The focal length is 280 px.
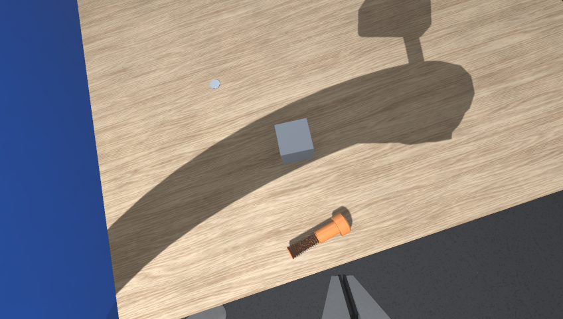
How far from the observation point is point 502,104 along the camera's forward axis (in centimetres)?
43.9

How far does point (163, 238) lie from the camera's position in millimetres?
436

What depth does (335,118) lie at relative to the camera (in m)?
0.461

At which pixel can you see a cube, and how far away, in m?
(295, 141), 0.405 m

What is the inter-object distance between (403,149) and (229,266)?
32.1 centimetres

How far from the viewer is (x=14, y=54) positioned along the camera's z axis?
0.613 m

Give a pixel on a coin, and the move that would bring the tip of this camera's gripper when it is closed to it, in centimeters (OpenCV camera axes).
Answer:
(214,84), offset (-14.5, -19.0, 37.9)

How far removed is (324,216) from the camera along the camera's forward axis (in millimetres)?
420

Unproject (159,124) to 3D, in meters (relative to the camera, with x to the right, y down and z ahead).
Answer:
(-0.215, -0.061, 0.491)

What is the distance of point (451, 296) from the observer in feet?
3.276

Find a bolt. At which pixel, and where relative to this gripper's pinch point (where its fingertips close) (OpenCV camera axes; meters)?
(321,234), offset (0.030, 0.050, 0.270)

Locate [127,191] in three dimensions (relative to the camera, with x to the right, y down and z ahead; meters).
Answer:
(-0.257, 0.052, 0.463)

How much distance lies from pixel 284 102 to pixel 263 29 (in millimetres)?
156

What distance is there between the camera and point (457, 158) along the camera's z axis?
0.424m

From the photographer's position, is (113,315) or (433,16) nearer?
(433,16)

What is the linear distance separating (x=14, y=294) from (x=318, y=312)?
0.880 metres

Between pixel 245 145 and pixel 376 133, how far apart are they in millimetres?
213

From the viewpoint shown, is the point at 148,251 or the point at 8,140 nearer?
the point at 148,251

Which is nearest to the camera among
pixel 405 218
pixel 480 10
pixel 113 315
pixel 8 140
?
pixel 405 218

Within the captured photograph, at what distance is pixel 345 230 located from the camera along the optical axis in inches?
15.19
